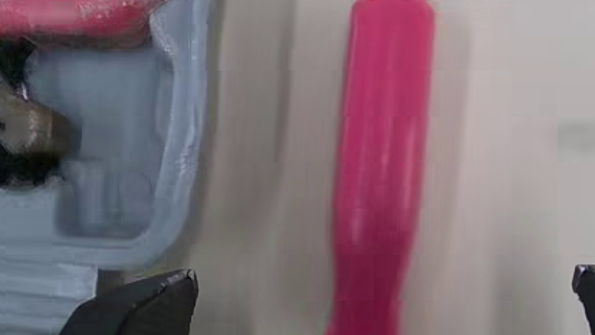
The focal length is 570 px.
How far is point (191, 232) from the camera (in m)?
0.142
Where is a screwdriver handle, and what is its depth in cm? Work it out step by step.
Pixel: (380, 232)
Endpoints: (336, 167), (422, 175)
Size in pixels = √((422 − 336)² + (175 − 167)²) = 86 px
Physical size ≈ 2.0 cm
Distance from the camera = focal length × physical size / size in pixels = 570 × 2.0 / 86 = 13.3 cm
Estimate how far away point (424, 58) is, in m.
0.132
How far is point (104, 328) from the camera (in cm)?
7.2
